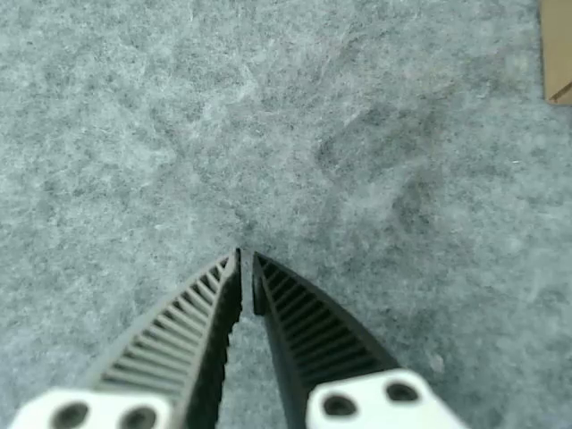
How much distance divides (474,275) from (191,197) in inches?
4.07

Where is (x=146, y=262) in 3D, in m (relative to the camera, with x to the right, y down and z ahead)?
(-0.049, 0.015, 0.143)

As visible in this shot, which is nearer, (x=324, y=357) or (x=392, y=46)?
(x=324, y=357)

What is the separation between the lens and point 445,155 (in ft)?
0.49

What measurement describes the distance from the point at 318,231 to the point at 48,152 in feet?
0.34

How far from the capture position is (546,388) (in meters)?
0.13

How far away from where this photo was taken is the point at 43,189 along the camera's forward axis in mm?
149

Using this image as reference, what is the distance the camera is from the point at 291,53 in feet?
0.52

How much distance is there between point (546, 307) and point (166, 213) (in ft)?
0.45

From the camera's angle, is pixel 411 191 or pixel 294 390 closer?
pixel 294 390

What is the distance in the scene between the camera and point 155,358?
0.284 ft

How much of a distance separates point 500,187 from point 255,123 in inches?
3.64

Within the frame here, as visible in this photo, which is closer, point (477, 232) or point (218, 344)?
point (218, 344)

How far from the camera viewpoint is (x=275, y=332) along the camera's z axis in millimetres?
99

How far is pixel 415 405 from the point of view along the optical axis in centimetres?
7.1

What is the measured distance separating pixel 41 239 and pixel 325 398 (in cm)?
12.2

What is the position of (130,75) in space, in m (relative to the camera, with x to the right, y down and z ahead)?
(-0.060, -0.056, 0.157)

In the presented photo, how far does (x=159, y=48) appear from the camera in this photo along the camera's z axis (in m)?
0.16

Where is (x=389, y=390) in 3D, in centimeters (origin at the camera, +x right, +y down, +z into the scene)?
(1.9, 3.1, 7.5)

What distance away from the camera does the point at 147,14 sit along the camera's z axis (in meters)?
0.16

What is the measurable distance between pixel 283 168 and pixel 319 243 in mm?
31
